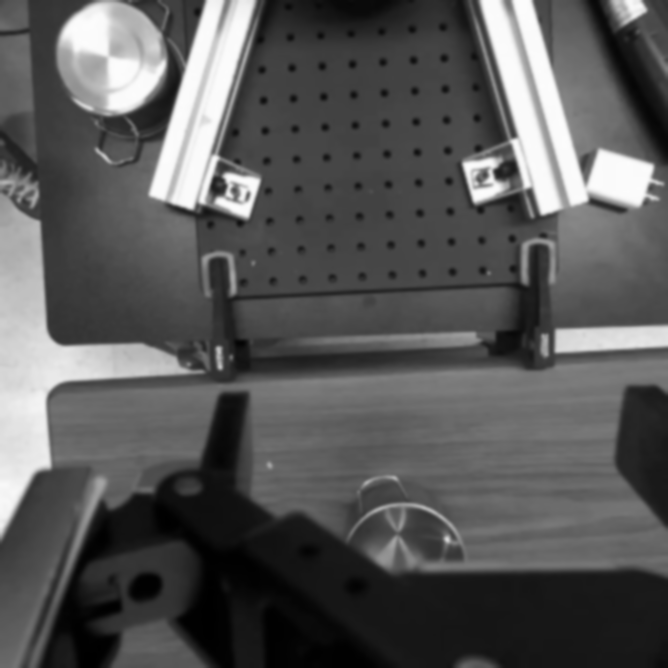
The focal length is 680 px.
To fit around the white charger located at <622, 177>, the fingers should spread 5.5 cm.
